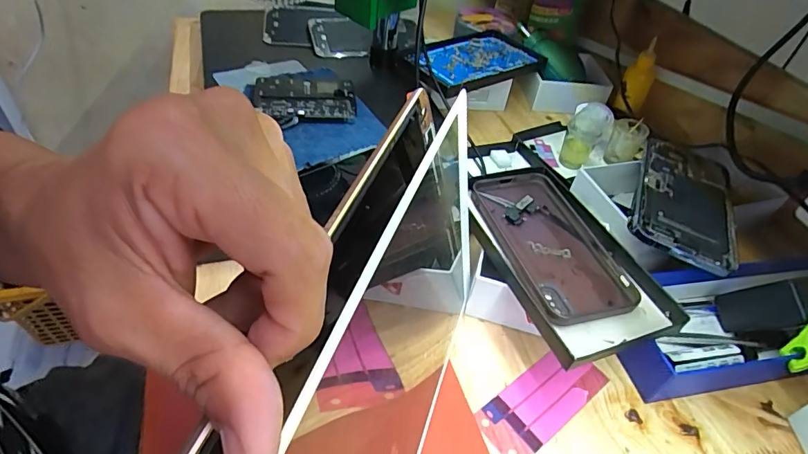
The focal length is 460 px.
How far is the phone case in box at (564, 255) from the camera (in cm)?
34.8
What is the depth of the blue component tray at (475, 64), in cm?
57.9
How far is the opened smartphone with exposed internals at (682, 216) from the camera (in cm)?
40.1
